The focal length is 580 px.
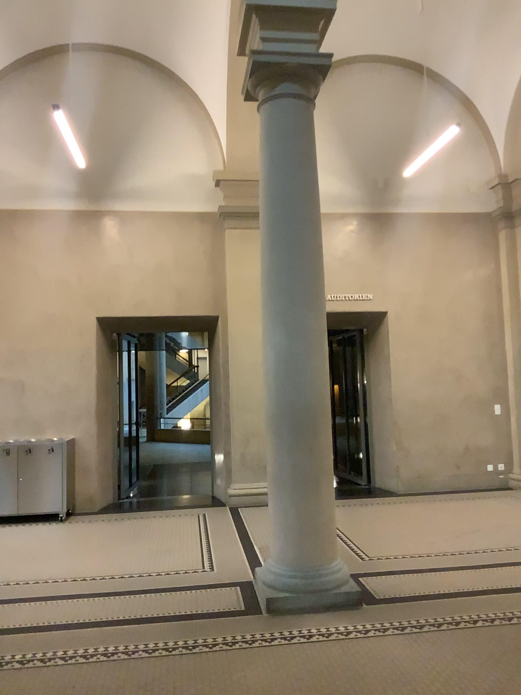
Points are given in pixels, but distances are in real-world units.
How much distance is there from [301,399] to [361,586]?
155cm

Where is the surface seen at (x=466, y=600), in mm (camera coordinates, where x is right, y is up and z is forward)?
(1499, -1879, 4164)

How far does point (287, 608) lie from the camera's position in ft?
13.4

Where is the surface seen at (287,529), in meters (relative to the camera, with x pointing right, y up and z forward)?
(0.21, -1.43, 4.36)

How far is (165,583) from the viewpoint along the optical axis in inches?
181

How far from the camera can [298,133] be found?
15.2 feet

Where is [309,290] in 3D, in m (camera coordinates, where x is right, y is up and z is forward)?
(0.39, 0.38, 4.47)

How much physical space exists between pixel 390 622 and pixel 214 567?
174 cm

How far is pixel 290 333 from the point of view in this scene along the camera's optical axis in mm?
4453

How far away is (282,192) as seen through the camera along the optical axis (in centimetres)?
457

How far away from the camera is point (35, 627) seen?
3.81 metres

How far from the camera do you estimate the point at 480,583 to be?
4.45m

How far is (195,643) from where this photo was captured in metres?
3.61

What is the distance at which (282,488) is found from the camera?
4.42 meters
